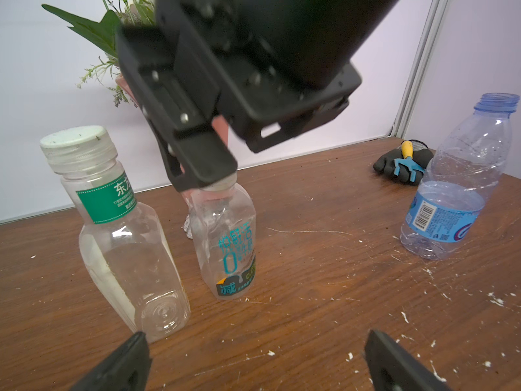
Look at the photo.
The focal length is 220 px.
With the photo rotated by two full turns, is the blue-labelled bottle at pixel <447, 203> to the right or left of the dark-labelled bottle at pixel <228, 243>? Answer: right
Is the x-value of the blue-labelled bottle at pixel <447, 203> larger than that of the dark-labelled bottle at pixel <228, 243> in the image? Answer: yes
